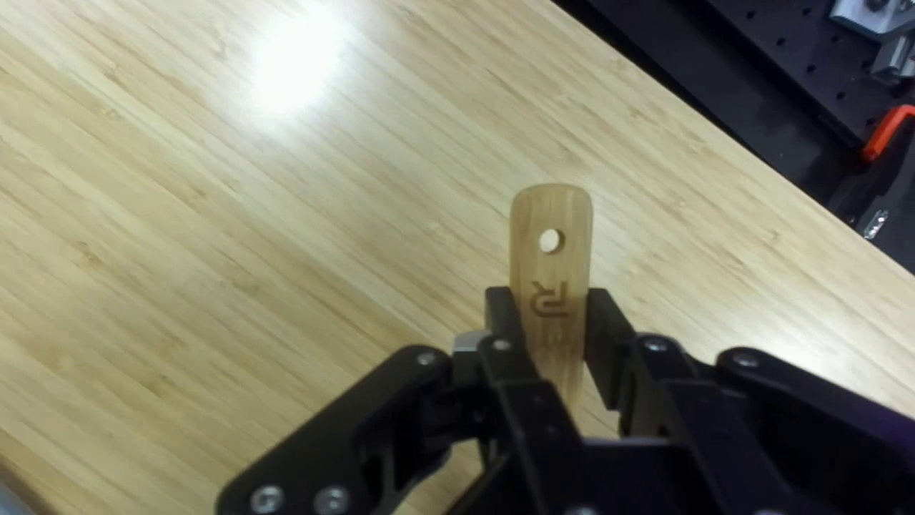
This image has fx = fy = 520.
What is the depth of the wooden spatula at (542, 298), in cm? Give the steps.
True span ≈ 2.2 cm
Opposite edges: (514, 297), (585, 300)
Apparent span = sqrt((585 - 514)^2 + (300 - 297)^2) = 71 px
Distance = focal length * true span / apparent span = 520 * 2.2 / 71 = 16.1 cm
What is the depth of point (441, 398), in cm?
11.7
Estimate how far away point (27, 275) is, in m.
0.21
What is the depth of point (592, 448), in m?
0.09
